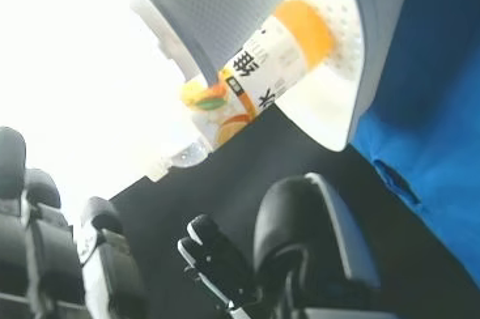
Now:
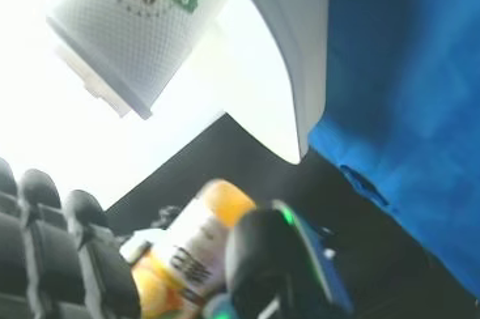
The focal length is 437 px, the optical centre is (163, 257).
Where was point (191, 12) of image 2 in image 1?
out of view
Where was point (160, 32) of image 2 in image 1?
out of view
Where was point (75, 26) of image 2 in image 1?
out of view
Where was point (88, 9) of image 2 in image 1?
out of view
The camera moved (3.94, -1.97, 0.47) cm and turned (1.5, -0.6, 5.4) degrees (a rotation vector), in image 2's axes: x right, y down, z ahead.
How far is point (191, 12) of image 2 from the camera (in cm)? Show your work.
Same point in image 1: out of view, so can't triangulate
Depth: about 28.5 cm
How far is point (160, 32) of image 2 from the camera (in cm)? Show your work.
Same point in image 1: out of view, so can't triangulate
Depth: about 28.0 cm
